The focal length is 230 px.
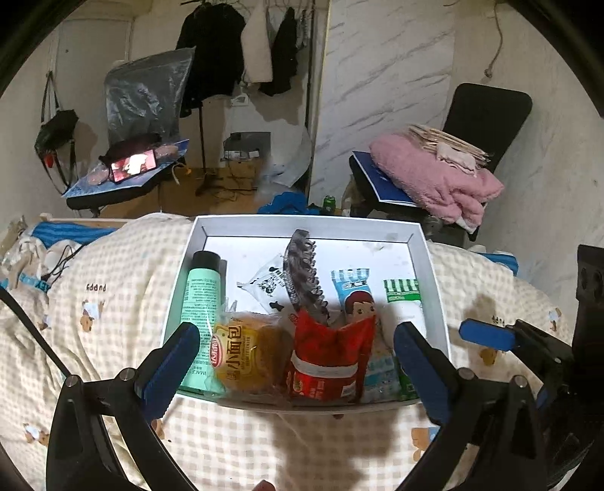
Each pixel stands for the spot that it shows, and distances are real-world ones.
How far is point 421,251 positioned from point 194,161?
1.751 metres

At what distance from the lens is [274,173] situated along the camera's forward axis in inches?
58.86

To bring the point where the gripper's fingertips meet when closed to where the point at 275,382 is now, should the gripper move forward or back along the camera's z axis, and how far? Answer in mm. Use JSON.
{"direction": "forward", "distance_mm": 32}

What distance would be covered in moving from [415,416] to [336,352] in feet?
0.365

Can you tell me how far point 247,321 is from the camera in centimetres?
18.2

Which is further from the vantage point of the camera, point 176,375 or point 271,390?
point 271,390

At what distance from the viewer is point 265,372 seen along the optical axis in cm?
16.3

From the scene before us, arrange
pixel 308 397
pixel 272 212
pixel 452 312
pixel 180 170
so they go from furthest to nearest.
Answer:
pixel 272 212
pixel 180 170
pixel 452 312
pixel 308 397

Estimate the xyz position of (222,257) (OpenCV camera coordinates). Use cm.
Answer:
(-8.5, -0.2, 25.9)

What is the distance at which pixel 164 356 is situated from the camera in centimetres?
7.2

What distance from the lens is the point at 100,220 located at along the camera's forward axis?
49.8 cm

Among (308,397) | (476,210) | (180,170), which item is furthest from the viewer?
(180,170)

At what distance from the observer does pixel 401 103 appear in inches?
34.11

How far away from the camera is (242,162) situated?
133.7cm

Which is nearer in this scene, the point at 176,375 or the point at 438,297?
the point at 176,375

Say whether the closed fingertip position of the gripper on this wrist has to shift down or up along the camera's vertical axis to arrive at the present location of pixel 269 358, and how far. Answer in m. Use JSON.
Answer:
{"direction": "down", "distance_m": 0.043}

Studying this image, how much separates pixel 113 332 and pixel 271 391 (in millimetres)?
212

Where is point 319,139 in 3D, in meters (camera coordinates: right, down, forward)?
(0.119, -0.594, 1.046)

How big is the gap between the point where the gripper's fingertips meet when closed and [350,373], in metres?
0.069

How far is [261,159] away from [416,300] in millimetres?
1409

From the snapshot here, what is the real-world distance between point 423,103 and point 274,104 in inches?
37.99

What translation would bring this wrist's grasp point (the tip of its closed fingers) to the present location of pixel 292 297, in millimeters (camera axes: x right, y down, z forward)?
(-3, -2, 68)

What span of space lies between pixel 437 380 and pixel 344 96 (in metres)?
1.164

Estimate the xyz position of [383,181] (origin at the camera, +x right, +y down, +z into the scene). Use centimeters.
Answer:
(26.7, -23.6, 64.9)

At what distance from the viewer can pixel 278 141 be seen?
1.510 meters

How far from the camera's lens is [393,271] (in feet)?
0.813

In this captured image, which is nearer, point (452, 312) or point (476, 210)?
point (452, 312)
